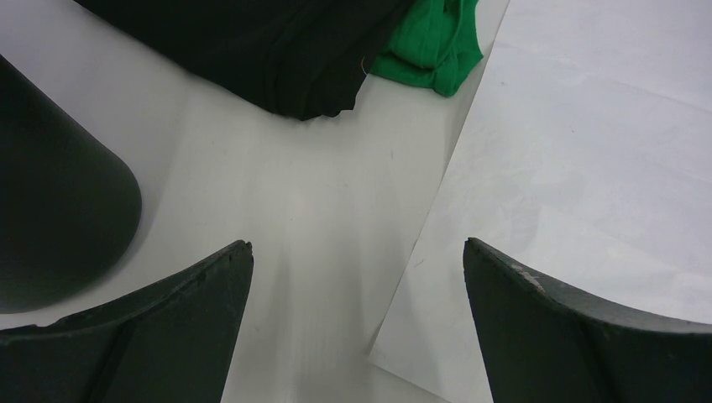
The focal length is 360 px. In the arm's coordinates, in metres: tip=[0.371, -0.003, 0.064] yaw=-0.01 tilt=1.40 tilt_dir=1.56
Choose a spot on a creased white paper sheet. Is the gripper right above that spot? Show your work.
Creased white paper sheet: pixel (577, 185)
Where the gripper would land: (356, 284)
Offset right in the image ≈ 0.137 m
Offset up in the image ≈ 0.062 m
Image right, in the arm's axes = (cos(yaw), sin(yaw)) = (cos(-0.01), sin(-0.01)) = (1.000, -0.010)
Image up, in the arm's axes = (-sin(yaw), cos(yaw)) = (0.010, 1.000)
Move = offset right * image right + offset up * image up = 0.137 * (1.000, -0.010) + 0.062 * (0.010, 1.000) = (0.138, 0.061) m
Goal = tip + move = (0.371, -0.003) + (0.138, 0.061) = (0.509, 0.058) m
Distance to move = sqrt(0.138^2 + 0.061^2) = 0.151 m
Lined up (within 0.02 m)? 0.151 >= 0.02, so no
